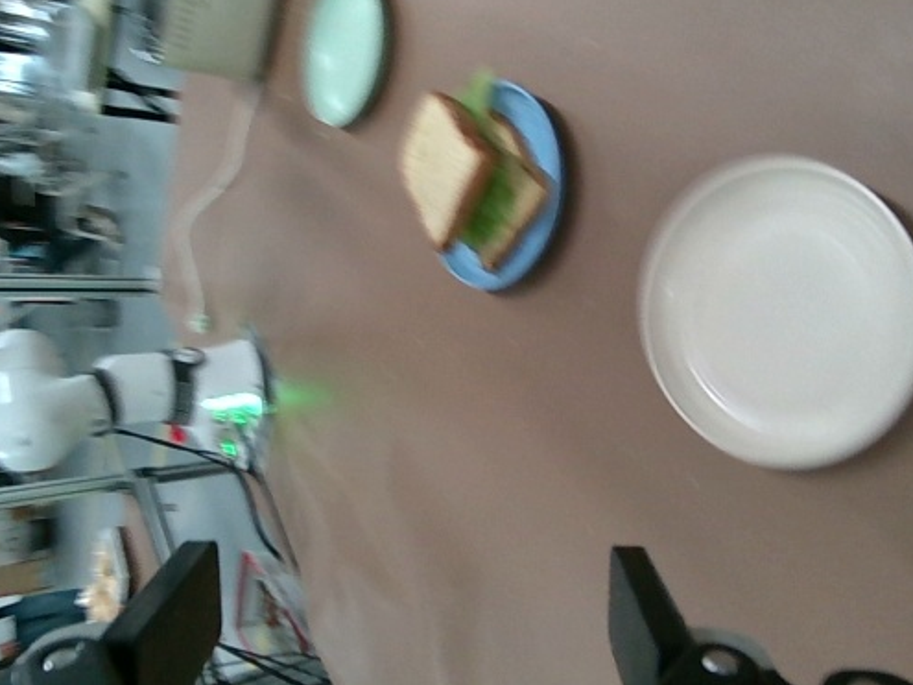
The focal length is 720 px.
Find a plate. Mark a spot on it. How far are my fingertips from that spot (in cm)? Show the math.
Where the fingertips would meet: at (420, 566), depth ≈ 16.4 cm
Plate: at (784, 294), depth ≈ 48.4 cm
Ahead = object depth - fingertip depth = 48.4 - 16.4 = 32.0 cm
Right of the fingertips ≈ 22.7 cm
Down from the fingertips ≈ -6.8 cm
Straight-line distance = √(ahead² + right² + down²) = √(32.0² + 22.7² + (-6.8)²) = 39.8 cm
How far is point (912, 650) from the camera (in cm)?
41.5
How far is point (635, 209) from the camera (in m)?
0.604
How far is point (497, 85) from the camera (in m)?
0.749
